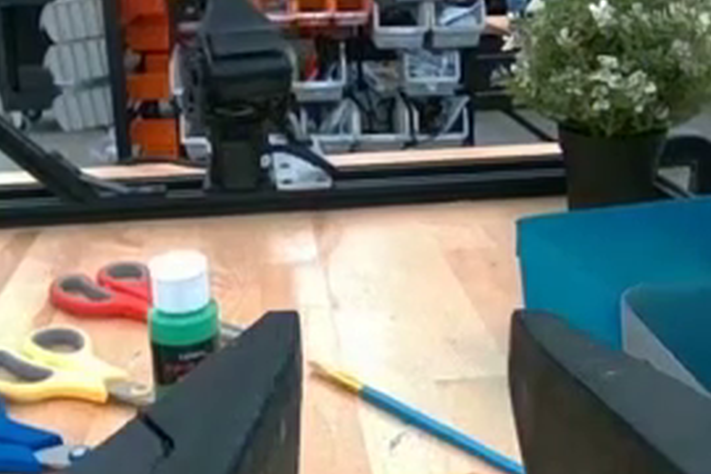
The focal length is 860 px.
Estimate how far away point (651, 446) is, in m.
0.069
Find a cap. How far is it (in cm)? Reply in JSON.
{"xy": [177, 267], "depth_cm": 39.2}
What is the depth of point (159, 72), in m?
2.708
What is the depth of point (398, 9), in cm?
233.3
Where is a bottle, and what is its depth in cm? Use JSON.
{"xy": [185, 322], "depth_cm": 39.2}
